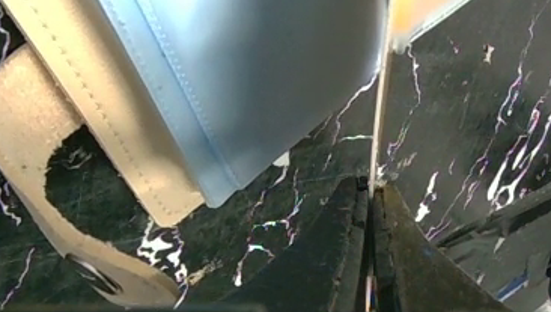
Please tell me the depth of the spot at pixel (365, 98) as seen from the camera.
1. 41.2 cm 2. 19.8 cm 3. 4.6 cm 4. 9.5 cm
2
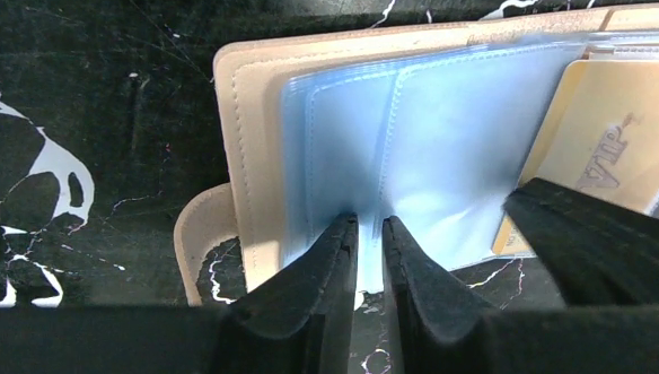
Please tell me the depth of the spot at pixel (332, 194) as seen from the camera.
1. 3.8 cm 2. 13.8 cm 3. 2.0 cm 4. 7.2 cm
2
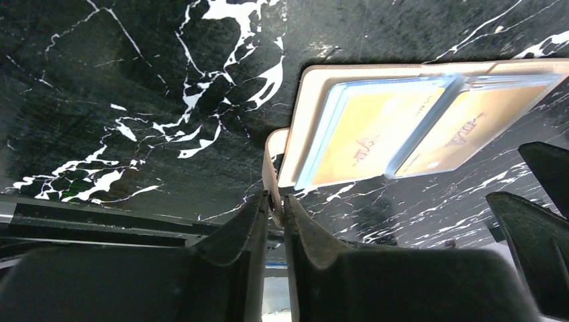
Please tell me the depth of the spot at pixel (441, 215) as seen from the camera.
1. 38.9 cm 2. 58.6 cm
1
